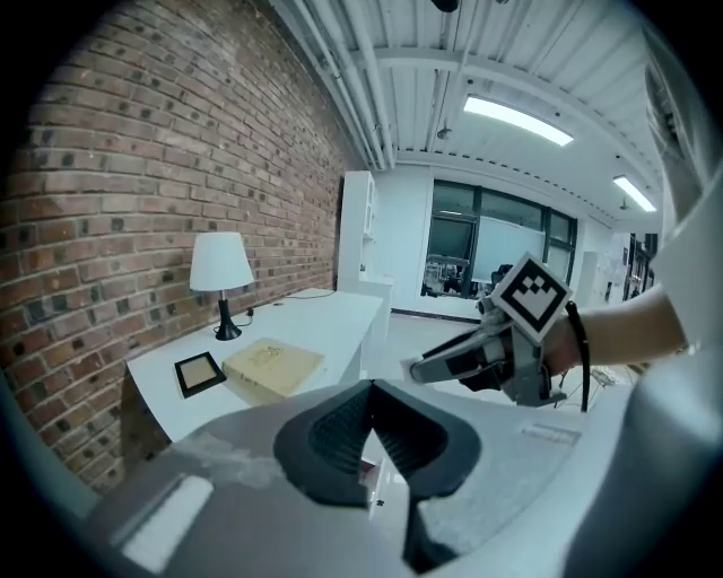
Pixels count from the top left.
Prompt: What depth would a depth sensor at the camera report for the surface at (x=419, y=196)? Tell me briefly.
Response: Depth: 2.50 m.

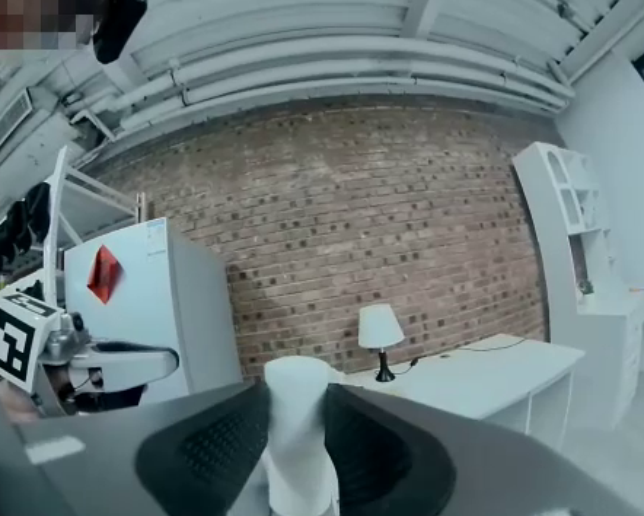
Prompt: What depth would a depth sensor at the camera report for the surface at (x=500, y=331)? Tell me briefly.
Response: Depth: 1.19 m.

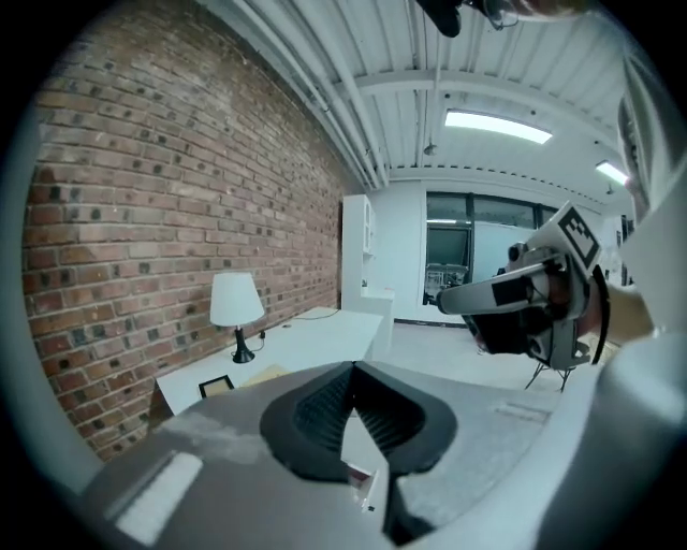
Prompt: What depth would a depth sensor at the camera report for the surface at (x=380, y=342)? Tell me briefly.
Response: Depth: 1.77 m.

